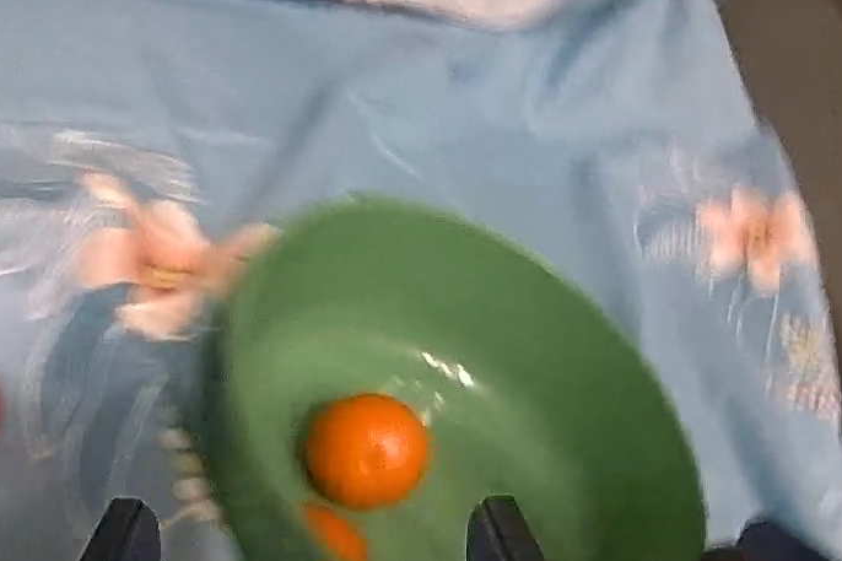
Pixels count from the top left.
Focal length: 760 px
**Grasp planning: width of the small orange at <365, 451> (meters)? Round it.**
0.05 meters.

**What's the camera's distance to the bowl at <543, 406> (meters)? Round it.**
0.36 meters.

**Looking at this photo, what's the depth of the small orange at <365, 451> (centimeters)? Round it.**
28 centimeters.

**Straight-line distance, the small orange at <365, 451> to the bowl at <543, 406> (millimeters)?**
122 millimeters.

